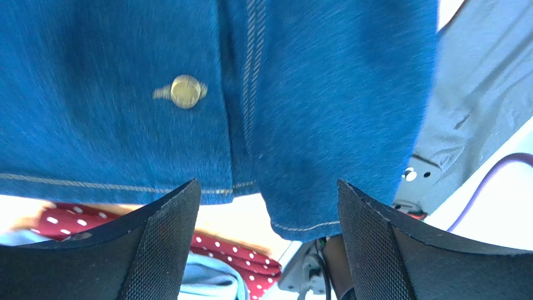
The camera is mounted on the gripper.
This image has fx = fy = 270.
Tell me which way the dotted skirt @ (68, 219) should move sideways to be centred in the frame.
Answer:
Right
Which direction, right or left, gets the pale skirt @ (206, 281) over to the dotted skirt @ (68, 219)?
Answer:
Left
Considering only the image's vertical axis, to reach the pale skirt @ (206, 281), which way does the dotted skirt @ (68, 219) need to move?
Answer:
Down
